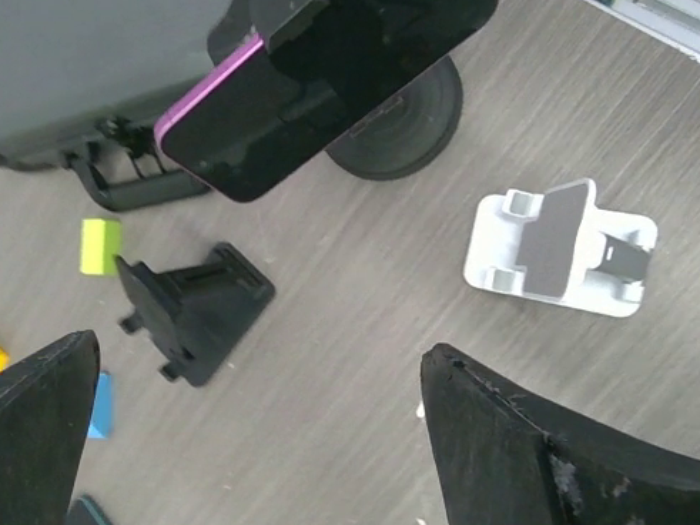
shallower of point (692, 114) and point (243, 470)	Point (692, 114)
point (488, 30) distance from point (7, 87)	38.0 cm
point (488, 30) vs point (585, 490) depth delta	38.7 cm
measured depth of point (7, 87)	48.0 cm
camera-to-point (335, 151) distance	47.9 cm
